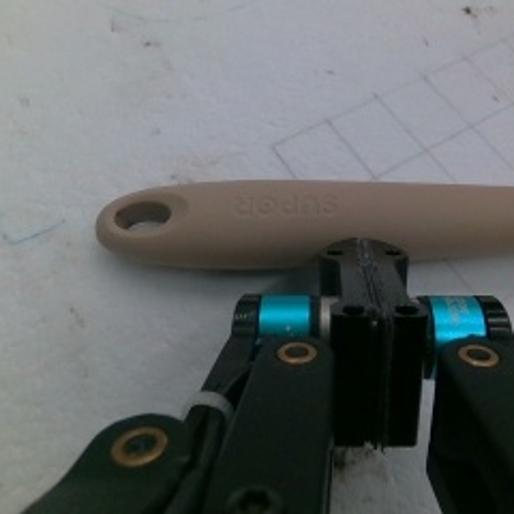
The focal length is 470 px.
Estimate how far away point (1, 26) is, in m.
0.14
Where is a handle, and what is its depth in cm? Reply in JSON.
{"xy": [247, 223], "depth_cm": 9.2}
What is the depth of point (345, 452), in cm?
9.8
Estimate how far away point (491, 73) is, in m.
0.16
